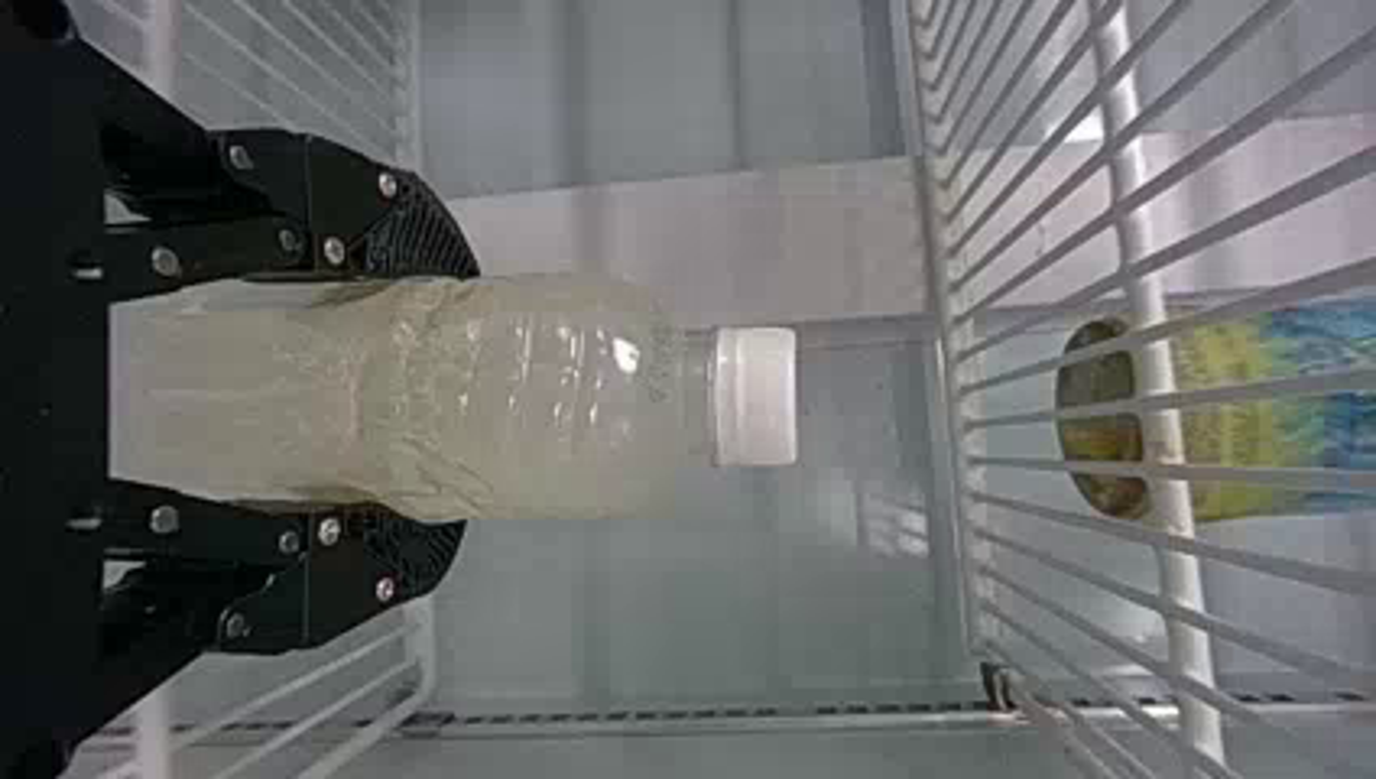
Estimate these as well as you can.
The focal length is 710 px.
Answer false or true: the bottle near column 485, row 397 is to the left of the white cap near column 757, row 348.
true
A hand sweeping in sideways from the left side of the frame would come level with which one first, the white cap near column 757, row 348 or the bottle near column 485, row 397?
the bottle
